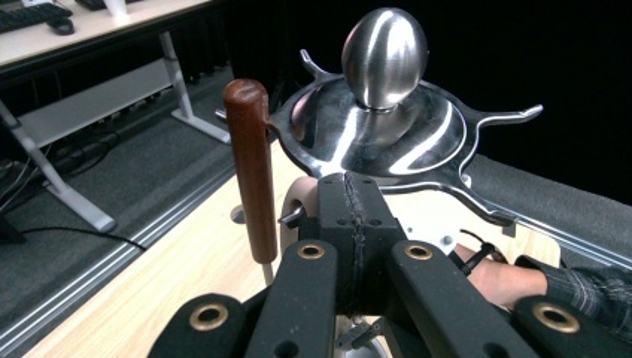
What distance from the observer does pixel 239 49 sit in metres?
1.520

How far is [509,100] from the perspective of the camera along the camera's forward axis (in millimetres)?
1296

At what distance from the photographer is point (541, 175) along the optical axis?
4.727 ft

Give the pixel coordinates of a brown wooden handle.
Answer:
(252, 172)

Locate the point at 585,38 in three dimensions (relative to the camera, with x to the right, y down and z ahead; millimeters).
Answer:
(864, -454, 1032)

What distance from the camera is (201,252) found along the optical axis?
1.795 ft

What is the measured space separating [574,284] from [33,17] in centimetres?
149.7

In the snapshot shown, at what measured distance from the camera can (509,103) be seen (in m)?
1.302

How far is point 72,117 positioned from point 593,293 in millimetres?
1848

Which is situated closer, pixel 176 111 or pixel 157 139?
pixel 157 139

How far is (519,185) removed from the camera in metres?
1.587

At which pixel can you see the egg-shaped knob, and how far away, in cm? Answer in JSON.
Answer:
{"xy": [383, 57], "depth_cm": 11.7}

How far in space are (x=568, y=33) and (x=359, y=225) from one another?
1.353 metres

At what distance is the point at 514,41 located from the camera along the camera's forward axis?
114.5 cm

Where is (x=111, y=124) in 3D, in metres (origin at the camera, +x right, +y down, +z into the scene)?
(-1.241, -0.331, 1.943)

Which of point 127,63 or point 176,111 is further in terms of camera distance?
point 176,111

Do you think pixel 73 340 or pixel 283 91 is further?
pixel 283 91

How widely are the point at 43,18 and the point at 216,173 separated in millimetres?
871

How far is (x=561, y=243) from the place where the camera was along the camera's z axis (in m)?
1.344
